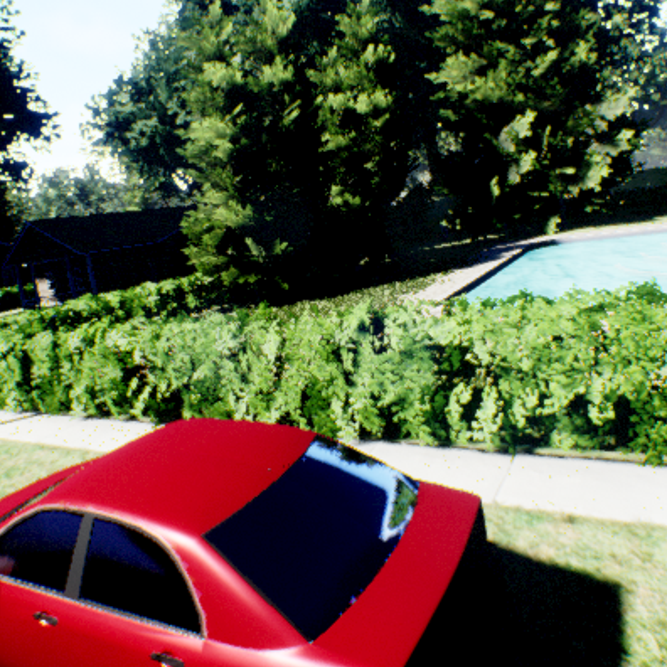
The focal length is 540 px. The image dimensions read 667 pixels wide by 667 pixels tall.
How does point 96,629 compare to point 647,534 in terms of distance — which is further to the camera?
point 647,534

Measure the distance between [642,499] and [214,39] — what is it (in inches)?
839

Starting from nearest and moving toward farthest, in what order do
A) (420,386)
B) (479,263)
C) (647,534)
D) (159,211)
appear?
(647,534) < (420,386) < (479,263) < (159,211)

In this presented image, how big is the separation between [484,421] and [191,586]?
4.31 metres

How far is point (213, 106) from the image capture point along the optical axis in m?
20.8

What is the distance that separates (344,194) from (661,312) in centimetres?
2470

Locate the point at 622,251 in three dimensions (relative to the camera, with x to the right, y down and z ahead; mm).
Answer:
(16310, -4743, 30327)

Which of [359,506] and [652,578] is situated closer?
[359,506]

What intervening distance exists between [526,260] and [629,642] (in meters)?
28.3

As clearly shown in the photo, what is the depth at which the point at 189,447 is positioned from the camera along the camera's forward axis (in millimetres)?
4050

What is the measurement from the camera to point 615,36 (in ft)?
107

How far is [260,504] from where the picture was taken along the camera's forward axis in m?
3.34

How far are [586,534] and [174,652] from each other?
3588 mm

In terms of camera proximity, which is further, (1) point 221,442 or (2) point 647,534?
(2) point 647,534

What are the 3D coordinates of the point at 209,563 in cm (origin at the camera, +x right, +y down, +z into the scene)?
(-66, 121, 302)

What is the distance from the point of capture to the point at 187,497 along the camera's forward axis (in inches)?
134

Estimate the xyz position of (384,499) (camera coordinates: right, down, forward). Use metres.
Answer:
(0.33, 1.05, 3.62)

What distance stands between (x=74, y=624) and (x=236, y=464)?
4.26 feet

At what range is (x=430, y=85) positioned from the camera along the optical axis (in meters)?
58.0

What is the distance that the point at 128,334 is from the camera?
9541 mm

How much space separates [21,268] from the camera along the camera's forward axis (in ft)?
163

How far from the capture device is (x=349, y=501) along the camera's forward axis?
3515mm

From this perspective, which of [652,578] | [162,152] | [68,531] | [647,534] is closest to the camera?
[68,531]
